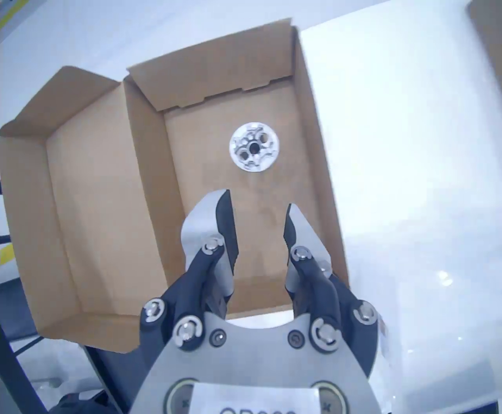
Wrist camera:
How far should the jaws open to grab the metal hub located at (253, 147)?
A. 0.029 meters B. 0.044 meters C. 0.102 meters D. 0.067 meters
D.
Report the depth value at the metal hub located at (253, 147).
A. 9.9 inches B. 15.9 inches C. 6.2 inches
A.
